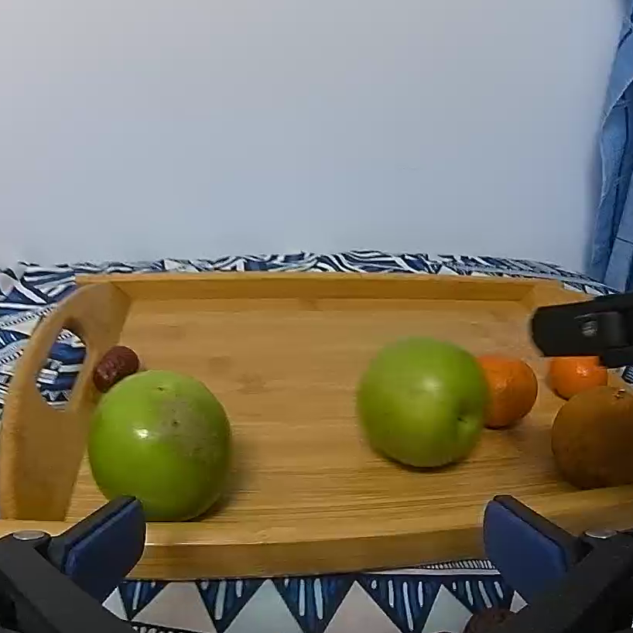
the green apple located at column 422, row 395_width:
6 cm
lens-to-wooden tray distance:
35 cm
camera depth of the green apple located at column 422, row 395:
24 cm
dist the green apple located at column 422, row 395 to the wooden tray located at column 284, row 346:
13 cm
